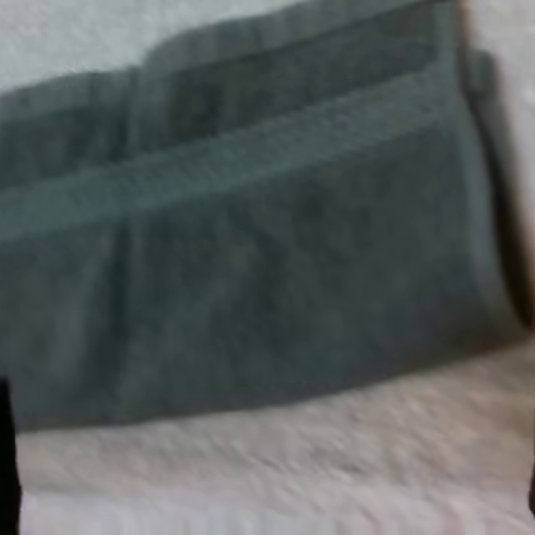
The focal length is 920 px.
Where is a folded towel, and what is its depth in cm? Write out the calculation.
Position in the image: (181, 248)
Edge pixels: (108, 72), (201, 413)
Span in the image = √((201 − 108)² + (413 − 72)²) = 353 px
Actual span ≈ 15.3 cm
Depth = focal length × actual span / span in the image = 920 × 15.3 / 353 = 39.9 cm
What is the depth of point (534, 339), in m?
0.307
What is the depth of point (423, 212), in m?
0.331
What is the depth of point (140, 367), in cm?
36.6
